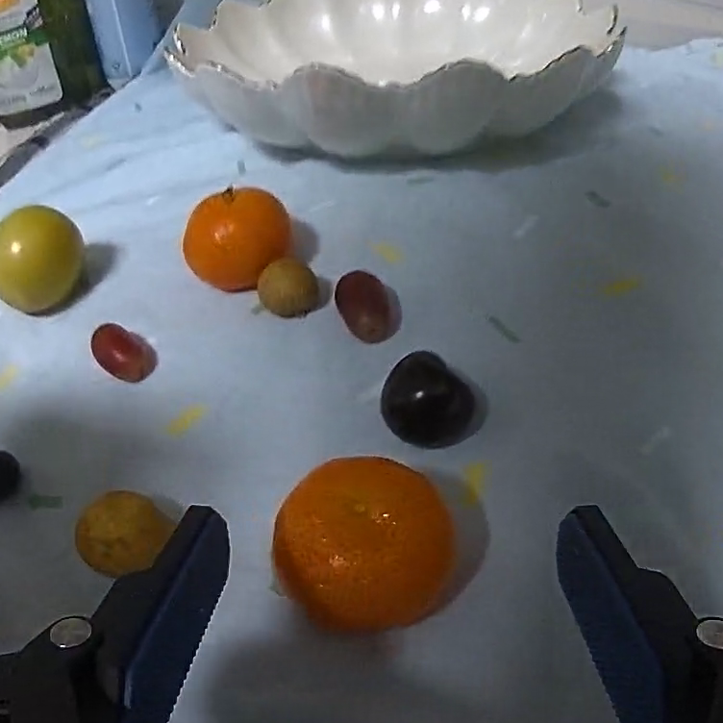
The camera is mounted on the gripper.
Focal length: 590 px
Compare the depth of the light blue cloth at (691, 338) and the small dark fruit at (424, 404); which is closer to the camera? Tell me briefly. The small dark fruit is nearer.
What's the minimum gripper opening that fits around the small dark fruit at (424, 404) in centimeters? Tell me briefly. Probably around 2.9 centimeters.
